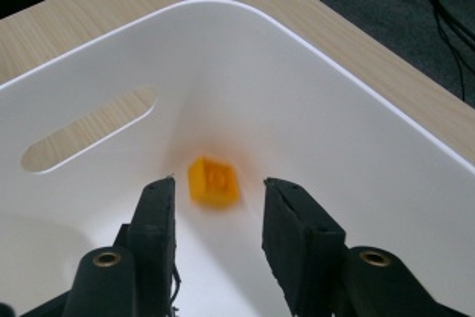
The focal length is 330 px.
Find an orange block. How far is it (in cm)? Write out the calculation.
Pixel: (215, 182)
Endpoints: (189, 182), (238, 182)
Apparent size = 238 − 189 = 49 px
Physical size ≈ 3.7 cm
Distance = focal length × physical size / apparent size = 330 × 3.7 / 49 = 24.9 cm
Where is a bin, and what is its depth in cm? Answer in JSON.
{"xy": [328, 92], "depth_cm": 14.5}
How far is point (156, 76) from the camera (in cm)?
18.2
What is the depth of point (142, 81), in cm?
17.8
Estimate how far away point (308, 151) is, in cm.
18.1
